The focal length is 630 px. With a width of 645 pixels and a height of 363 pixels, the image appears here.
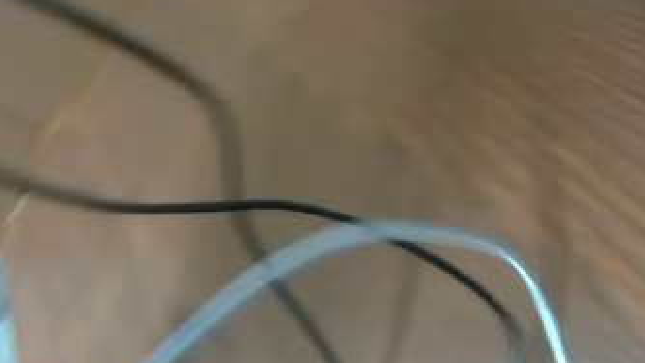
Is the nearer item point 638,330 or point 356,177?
point 638,330

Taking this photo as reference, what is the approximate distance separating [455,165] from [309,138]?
0.148 m

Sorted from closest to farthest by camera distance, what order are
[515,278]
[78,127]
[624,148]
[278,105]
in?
[624,148] < [515,278] < [278,105] < [78,127]

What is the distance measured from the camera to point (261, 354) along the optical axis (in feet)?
1.432

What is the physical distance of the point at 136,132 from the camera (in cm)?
72.2

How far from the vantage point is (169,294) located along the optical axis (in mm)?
556

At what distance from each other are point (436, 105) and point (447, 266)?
10.5 cm

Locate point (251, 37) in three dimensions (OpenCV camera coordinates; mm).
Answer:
(-61, -131, 597)

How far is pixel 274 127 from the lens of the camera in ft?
1.696

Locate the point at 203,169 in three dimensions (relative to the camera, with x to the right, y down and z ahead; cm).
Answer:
(-10.2, -1.0, 58.3)

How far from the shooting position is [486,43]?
1.213ft

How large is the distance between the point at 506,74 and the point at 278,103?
22.1cm

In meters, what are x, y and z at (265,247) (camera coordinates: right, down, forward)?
(-0.039, 0.049, 0.473)

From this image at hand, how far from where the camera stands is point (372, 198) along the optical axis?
403 mm

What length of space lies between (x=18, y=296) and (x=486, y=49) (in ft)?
2.251

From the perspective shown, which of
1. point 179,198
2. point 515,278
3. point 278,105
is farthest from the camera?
point 179,198

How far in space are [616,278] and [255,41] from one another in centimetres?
41.2

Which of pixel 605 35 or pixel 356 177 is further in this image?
pixel 356 177

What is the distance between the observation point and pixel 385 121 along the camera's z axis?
0.418 metres

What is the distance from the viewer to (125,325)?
598 mm

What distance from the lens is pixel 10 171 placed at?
0.929m

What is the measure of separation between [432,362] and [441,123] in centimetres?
14.1

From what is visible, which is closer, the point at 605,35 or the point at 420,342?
the point at 605,35
